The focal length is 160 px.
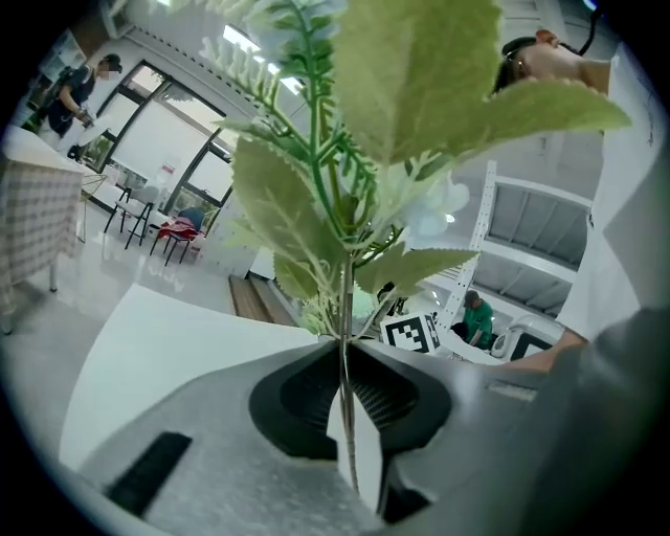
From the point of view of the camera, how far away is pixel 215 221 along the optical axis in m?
2.136

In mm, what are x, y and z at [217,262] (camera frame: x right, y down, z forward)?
(-2077, -62, 2307)

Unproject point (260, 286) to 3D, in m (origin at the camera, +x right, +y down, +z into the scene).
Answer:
(-1.370, 0.357, 2.565)

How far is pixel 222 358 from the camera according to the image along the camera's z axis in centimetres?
24.1

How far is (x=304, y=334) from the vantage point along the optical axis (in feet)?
1.863

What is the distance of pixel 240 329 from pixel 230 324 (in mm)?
29

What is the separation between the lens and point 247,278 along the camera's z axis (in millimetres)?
2754

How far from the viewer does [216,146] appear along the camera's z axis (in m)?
2.156

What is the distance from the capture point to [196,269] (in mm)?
2018

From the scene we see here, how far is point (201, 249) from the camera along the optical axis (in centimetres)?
210.4

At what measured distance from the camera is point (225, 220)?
222.3 cm

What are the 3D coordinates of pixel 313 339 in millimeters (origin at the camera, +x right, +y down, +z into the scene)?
(-97, 283, 566)

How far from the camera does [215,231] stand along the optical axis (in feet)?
7.131
